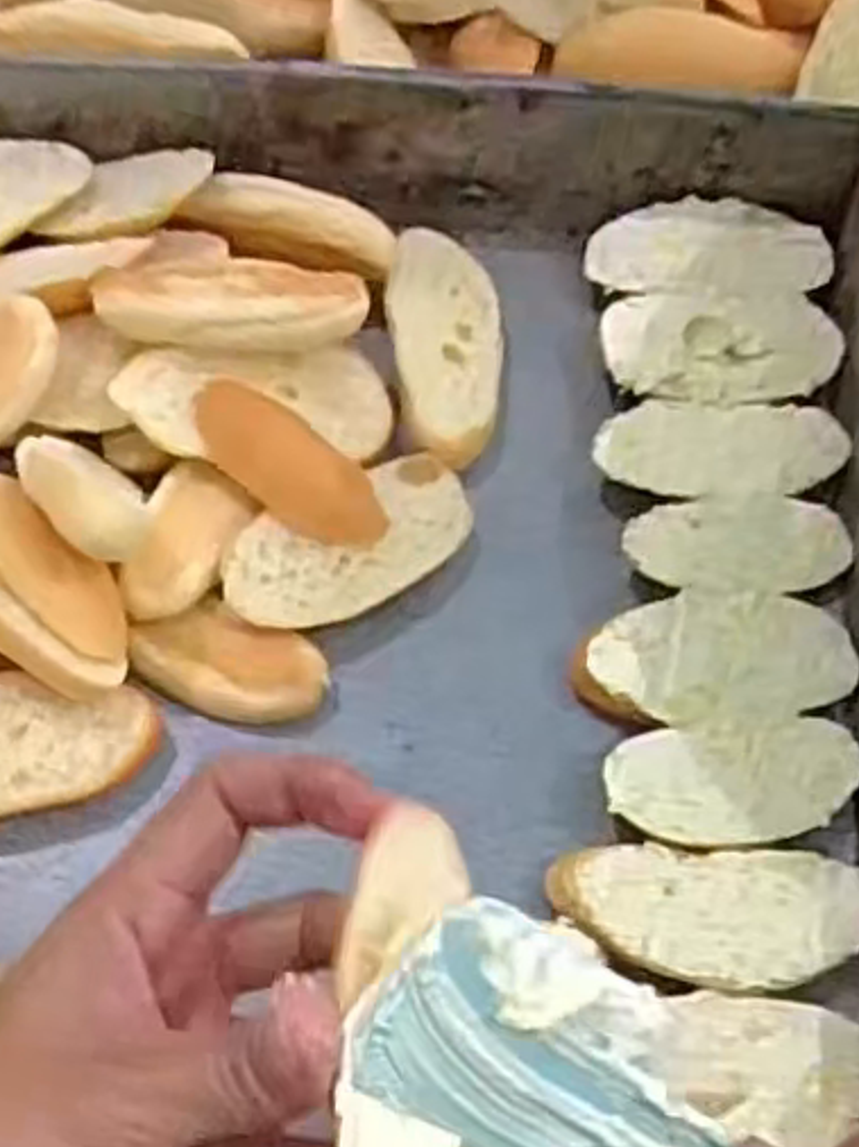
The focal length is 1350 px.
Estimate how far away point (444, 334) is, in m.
0.463
